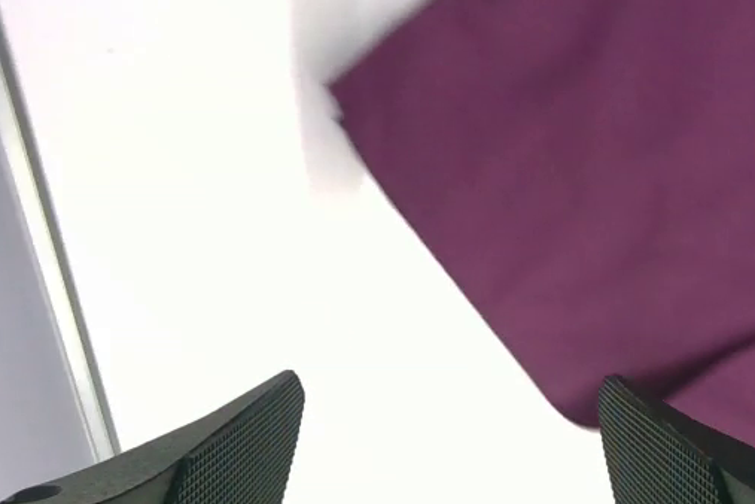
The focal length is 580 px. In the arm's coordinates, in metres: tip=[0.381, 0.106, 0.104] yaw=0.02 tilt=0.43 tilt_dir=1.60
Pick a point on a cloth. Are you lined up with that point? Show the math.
Cloth: at (650, 148)
Spot straight below the gripper: (452, 263)
Gap right in the picture ≈ 0.072 m
Gap up in the picture ≈ 0.047 m
Picture right, in the arm's axes = (cos(yaw), sin(yaw)) = (cos(0.02), sin(0.02)) = (1.000, 0.020)
Picture up, in the arm's axes = (-sin(yaw), cos(yaw)) = (-0.020, 1.000)
Move = gap right * picture right + gap up * picture up = 0.072 * (1.000, 0.020) + 0.047 * (-0.020, 1.000) = (0.071, 0.048) m
New position = tip + move = (0.381, 0.106) + (0.071, 0.048) = (0.452, 0.154) m
Distance to move = sqrt(0.071^2 + 0.048^2) = 0.086 m
Lined up (within 0.02 m)? 0.086 >= 0.02, so no
